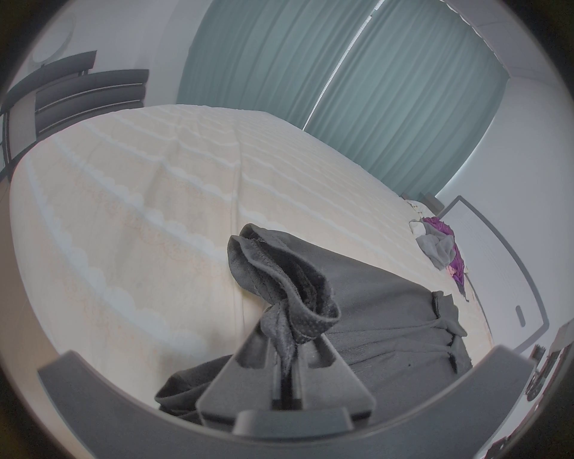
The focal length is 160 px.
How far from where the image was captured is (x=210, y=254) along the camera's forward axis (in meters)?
0.124

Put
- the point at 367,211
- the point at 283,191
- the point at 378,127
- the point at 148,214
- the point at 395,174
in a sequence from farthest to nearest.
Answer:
1. the point at 395,174
2. the point at 378,127
3. the point at 367,211
4. the point at 283,191
5. the point at 148,214

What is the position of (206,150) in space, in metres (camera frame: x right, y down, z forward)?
(-0.139, -0.137, 0.233)

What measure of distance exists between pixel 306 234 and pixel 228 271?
0.116 meters

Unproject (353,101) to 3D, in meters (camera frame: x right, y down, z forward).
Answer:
(0.612, -1.162, 1.086)

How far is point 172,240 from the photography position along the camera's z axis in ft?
0.370

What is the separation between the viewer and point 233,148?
286 millimetres

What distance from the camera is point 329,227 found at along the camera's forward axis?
24.8 centimetres

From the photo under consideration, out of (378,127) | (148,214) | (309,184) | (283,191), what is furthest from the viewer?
(378,127)

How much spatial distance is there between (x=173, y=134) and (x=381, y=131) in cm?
165.1

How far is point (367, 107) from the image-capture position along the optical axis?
1.089 m

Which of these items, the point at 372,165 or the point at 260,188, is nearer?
the point at 260,188

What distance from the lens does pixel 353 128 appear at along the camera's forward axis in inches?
48.71

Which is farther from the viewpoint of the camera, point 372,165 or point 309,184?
point 372,165

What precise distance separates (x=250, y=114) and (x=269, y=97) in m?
0.756

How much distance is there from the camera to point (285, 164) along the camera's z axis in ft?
1.152

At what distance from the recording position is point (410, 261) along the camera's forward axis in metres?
0.327

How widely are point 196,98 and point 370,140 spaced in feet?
6.483

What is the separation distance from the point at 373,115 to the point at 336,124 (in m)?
0.368

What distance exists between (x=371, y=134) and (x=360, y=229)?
1.463 meters

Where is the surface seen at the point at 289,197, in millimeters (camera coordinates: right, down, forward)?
(5, -54, 254)

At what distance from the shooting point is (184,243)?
117 millimetres

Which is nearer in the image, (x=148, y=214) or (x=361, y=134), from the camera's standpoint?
(x=148, y=214)
